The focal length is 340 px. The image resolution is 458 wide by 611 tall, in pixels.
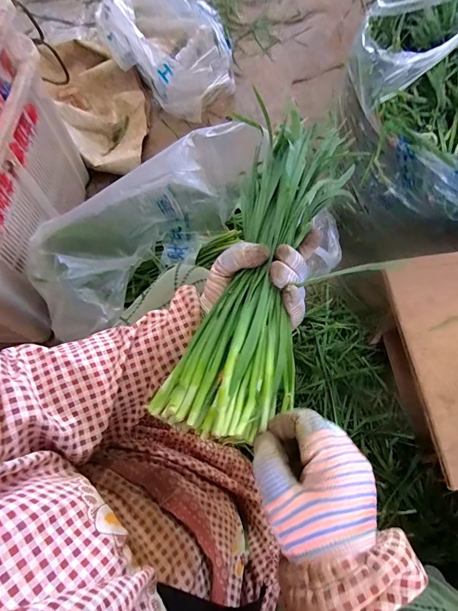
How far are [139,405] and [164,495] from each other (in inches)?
3.71

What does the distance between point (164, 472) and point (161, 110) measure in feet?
4.317

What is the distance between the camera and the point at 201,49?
4.501 ft

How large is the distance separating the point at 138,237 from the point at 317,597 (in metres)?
0.686

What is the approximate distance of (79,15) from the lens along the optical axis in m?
1.667

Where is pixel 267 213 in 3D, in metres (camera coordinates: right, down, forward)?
(0.042, -0.086, 0.347)

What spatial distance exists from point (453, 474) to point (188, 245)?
62.3cm

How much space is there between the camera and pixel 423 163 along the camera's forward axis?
63.2cm

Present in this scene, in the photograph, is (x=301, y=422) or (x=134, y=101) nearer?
(x=301, y=422)

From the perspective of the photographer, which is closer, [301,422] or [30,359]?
[301,422]

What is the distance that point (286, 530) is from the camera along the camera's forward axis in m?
0.190

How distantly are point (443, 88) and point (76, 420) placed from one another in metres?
0.804

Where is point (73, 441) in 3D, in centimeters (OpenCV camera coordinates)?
(-12.5, 11.6, 28.2)

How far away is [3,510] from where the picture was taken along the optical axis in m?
0.196

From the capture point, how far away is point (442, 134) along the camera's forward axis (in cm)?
64.0

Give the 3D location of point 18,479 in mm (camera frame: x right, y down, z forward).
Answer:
(-146, 127, 243)

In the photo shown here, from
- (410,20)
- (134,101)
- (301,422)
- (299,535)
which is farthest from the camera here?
(134,101)

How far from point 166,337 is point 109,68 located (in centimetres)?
137.4

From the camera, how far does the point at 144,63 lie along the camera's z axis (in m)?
1.322

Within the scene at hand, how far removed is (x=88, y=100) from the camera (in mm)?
1320

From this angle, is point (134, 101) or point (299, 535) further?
point (134, 101)

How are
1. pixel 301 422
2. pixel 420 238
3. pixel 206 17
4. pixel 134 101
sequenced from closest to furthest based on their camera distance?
1. pixel 301 422
2. pixel 420 238
3. pixel 134 101
4. pixel 206 17

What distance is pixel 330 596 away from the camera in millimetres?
160
